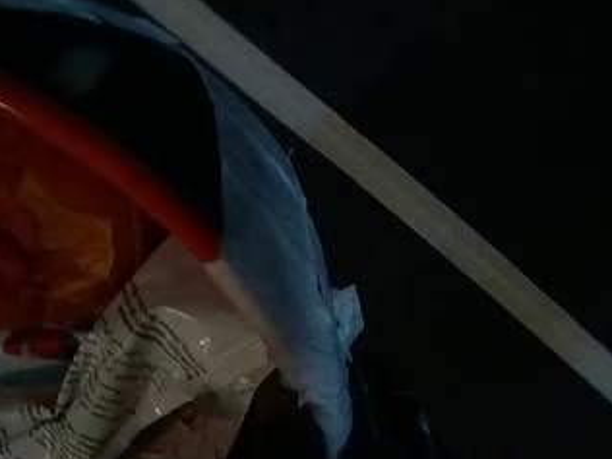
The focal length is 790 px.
**Question:** In this picture, how far from the camera is point <351, 103>?
(A) 14.1 in (B) 8.9 in (C) 22.3 in
**Answer:** C

**Question:** Relative to the camera, is point <113, 336> farther off than point <483, 179>?
(A) No (B) Yes
**Answer:** A

**Question:** how far apart point <483, 179> and point <283, 95>
(A) 13.7 in (B) 9.1 in (C) 6.0 in
**Answer:** C

**Question:** does the camera sit more than 10 in from point <283, 95>
(A) No (B) Yes
**Answer:** B

**Question:** What's the depth of point <485, 47> in this frame?
(A) 8.0 in (B) 21.5 in (C) 13.1 in
**Answer:** B

**Question:** Tell me the distance from the viewpoint to point <500, 55>.
(A) 21.5 in (B) 32.4 in
**Answer:** A

**Question:** I want to know how far point <206, 35> is from the camera.
(A) 22.2 in (B) 10.2 in (C) 104.5 in (D) 48.2 in
**Answer:** A

